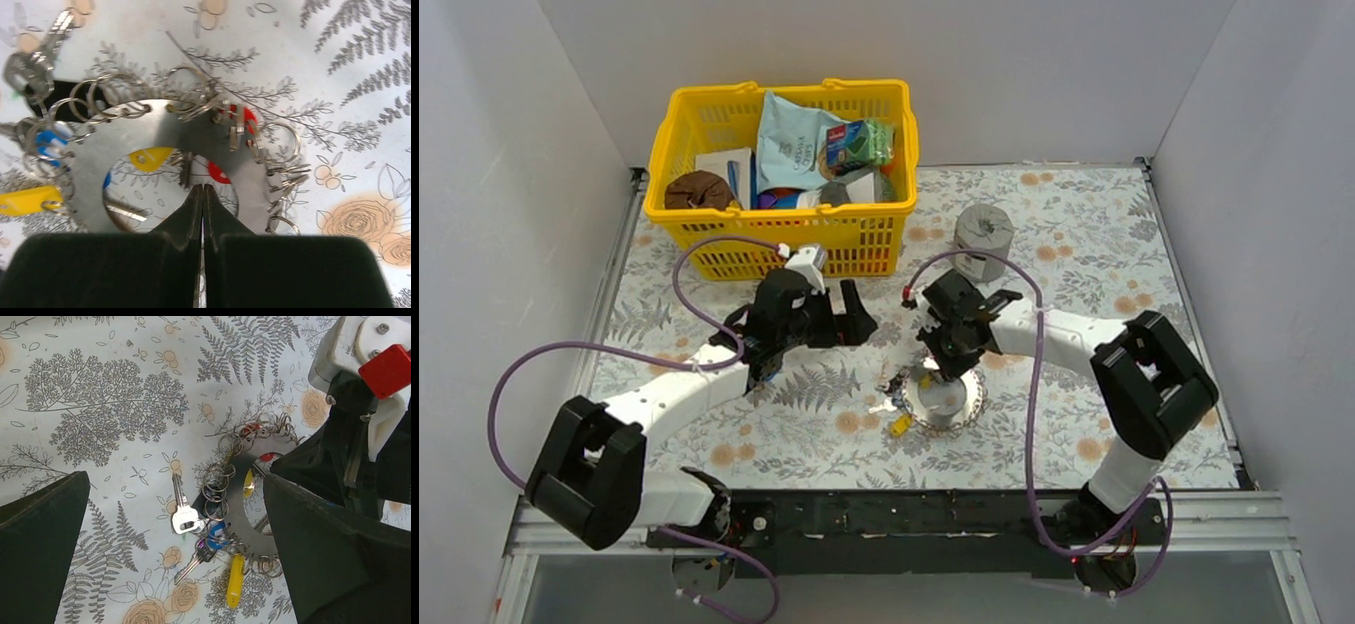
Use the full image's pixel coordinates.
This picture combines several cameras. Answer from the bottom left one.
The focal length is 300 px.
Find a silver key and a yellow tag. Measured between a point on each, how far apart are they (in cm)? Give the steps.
Silver key: at (182, 511), depth ≈ 26.5 cm
Yellow tag: at (234, 582), depth ≈ 27.9 cm
Offset across the image ≈ 8.5 cm
Depth offset = 27.9 - 26.5 = 1.4 cm
Distance = √(offset across the image² + depth offset²) = √(8.5² + 1.4²) = 8.6 cm
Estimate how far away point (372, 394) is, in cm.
14.7
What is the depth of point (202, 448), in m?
0.278
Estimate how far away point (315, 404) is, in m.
0.356
